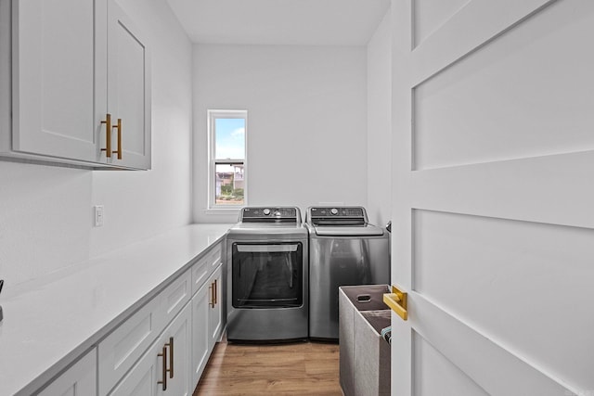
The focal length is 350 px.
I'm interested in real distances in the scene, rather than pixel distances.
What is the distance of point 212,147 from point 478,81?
10.8ft

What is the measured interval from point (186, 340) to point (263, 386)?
692 millimetres

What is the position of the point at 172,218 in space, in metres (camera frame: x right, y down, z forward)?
(-1.06, 0.17, 2.99)

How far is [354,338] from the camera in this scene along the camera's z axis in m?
1.83

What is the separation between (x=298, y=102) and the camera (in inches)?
143

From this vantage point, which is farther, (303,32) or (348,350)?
(303,32)

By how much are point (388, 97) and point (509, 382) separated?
2715 mm

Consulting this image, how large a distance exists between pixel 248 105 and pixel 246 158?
540mm

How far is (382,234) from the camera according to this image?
9.02 feet

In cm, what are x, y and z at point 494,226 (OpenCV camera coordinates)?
(33, 5, 59)

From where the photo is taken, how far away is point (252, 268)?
2.73m

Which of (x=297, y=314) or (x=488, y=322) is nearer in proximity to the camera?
(x=488, y=322)

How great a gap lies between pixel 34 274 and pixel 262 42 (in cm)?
293

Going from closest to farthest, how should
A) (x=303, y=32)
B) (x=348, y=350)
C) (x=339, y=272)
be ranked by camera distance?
1. (x=348, y=350)
2. (x=339, y=272)
3. (x=303, y=32)

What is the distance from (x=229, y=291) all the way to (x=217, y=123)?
1.81 metres

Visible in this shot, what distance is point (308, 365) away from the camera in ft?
7.93

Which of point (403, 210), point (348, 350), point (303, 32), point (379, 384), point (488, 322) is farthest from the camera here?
point (303, 32)

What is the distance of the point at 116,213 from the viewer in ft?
6.63

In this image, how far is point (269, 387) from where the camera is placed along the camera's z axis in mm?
2145

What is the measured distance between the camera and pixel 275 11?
2.95 m

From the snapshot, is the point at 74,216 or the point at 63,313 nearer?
the point at 63,313

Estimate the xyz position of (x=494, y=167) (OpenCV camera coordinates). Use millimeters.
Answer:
(326, -51, 582)

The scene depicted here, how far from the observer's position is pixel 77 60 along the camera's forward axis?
1.18 metres
